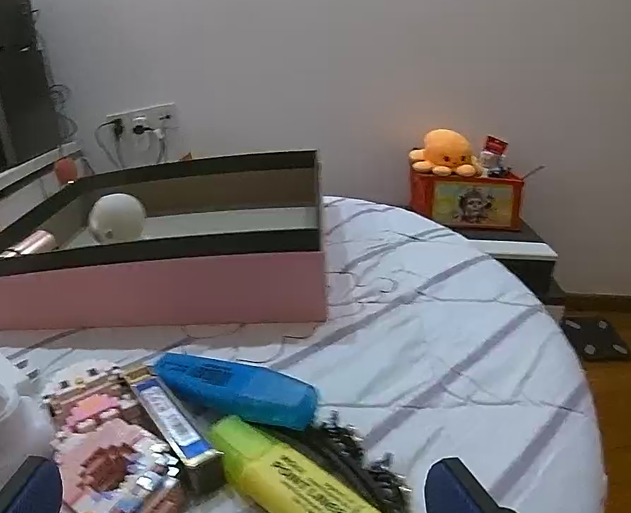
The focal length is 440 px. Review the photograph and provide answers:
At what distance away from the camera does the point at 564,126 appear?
4.287 feet

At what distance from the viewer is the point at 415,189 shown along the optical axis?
51.69 inches

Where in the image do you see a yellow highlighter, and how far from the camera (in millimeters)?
(320, 504), 134 millimeters

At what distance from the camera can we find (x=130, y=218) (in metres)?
0.299

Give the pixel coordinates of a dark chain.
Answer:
[361,468]

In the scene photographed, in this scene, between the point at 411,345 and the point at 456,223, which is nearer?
the point at 411,345

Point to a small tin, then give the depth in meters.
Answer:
(172, 420), 0.169 meters

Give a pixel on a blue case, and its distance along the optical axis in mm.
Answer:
(239, 386), 178 mm

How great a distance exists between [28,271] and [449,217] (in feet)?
3.789

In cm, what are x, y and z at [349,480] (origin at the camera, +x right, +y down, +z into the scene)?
(1.5, 8.3, 14.9)

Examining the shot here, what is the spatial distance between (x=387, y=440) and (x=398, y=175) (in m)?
1.309

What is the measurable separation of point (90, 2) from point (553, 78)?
1531 mm

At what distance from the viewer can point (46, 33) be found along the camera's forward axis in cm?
117.5

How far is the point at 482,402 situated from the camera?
194 mm

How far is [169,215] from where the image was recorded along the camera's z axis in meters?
0.459

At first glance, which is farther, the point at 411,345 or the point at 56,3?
the point at 56,3

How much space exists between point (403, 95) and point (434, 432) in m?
1.290

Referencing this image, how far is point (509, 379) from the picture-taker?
0.207m

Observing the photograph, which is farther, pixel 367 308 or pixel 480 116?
pixel 480 116

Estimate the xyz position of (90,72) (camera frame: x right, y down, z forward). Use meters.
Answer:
(-0.716, -0.664, 1.253)

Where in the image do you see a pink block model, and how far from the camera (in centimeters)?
(121,475), 13.8 centimeters

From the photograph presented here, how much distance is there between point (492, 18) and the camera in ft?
3.863
